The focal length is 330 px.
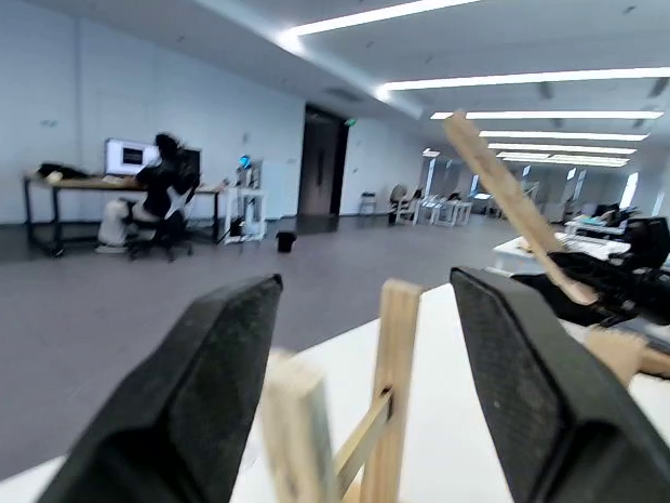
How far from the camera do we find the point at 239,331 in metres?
0.074

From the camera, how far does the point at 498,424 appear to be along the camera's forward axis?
0.070 m

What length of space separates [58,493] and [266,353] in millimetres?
50

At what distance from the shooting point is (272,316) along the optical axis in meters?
0.094

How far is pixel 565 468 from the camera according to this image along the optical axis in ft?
0.167

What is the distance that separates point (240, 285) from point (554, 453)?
7.3cm

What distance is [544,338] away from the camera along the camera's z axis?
0.058 meters

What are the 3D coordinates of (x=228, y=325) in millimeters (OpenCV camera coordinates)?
(-22, 16, 69)

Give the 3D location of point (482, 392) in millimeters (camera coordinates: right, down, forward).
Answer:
(36, 34, 77)

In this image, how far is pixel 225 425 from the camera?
0.066 metres

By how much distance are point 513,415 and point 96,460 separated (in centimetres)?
7.1

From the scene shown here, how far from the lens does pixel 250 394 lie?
0.255 ft

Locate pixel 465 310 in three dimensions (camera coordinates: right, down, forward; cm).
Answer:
(3.5, 1.6, 8.6)

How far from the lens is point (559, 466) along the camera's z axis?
5.1 centimetres

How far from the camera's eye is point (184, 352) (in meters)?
0.059

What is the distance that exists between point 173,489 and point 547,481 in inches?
2.51
